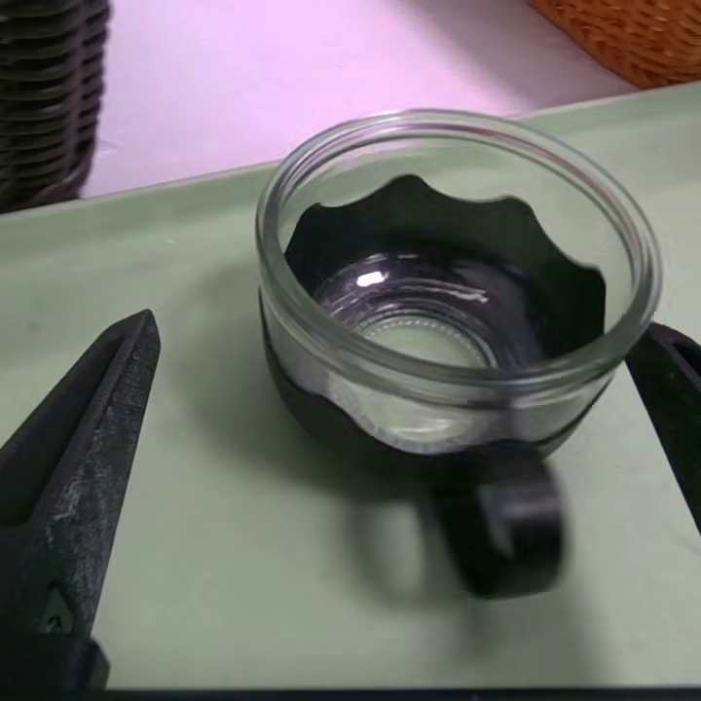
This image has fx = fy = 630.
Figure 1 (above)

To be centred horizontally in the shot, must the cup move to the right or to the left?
Left

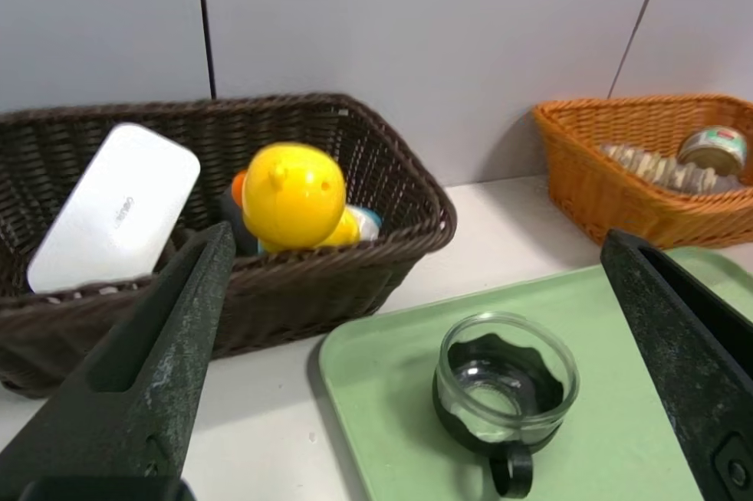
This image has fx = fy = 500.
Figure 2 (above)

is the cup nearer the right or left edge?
Right

